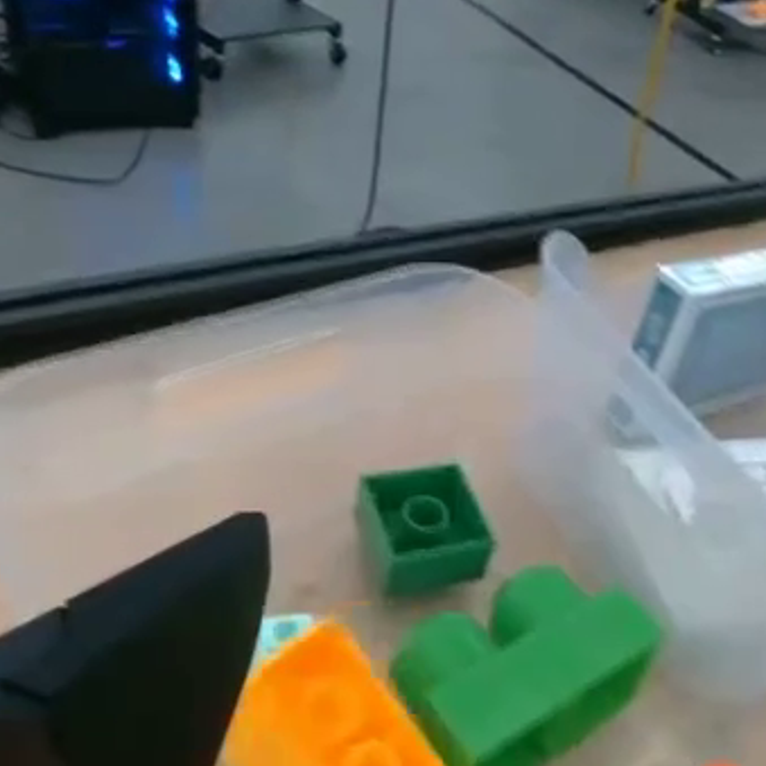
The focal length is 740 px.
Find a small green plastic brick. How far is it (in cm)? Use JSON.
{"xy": [425, 532], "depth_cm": 20.9}
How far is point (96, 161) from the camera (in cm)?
197.1
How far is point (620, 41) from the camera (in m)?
3.628
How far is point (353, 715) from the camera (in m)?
0.151
